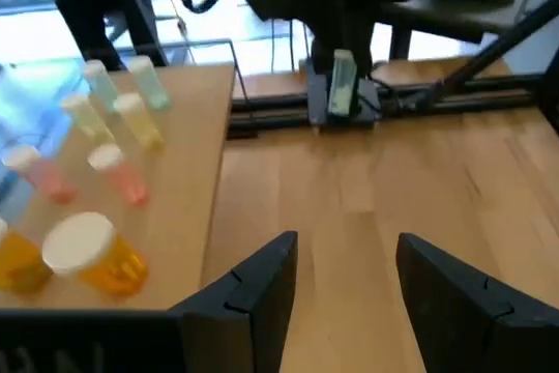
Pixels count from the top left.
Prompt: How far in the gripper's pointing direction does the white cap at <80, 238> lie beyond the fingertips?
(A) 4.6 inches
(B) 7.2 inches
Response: (A) 4.6 inches

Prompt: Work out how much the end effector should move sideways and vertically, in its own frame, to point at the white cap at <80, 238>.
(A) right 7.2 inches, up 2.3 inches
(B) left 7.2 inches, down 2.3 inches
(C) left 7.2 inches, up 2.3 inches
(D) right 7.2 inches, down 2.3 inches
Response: (B) left 7.2 inches, down 2.3 inches

